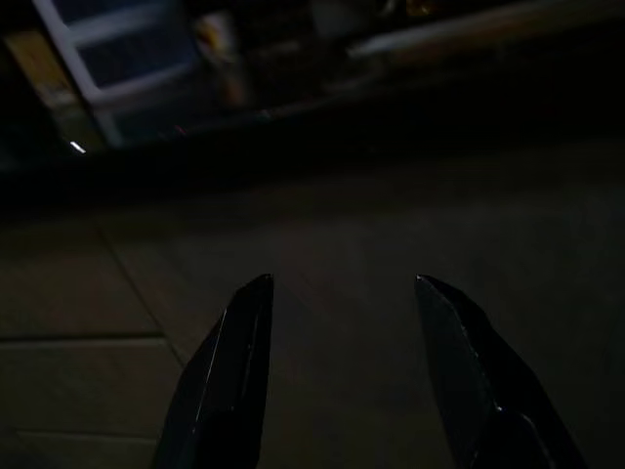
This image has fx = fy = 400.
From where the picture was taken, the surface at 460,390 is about 7.9 centimeters away.
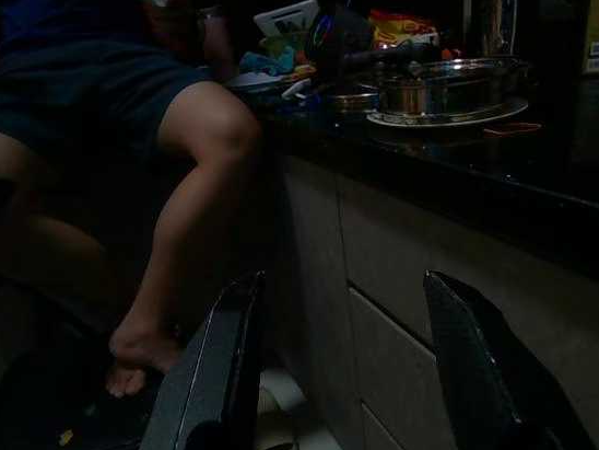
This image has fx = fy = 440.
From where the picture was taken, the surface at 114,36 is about 90.4 centimeters away.
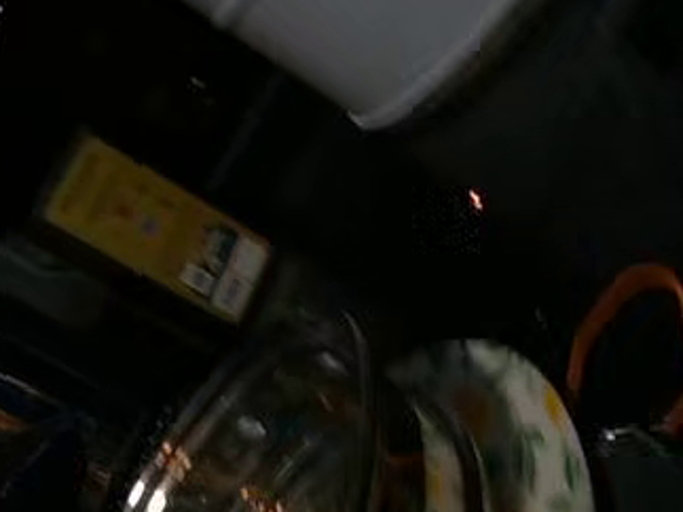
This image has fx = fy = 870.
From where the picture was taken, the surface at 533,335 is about 24.9 centimeters away.
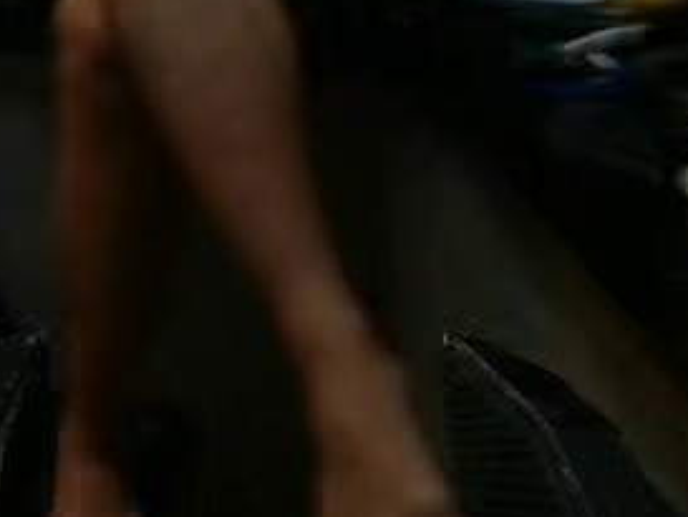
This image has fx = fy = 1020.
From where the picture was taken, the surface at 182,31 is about 74.8 centimeters away.
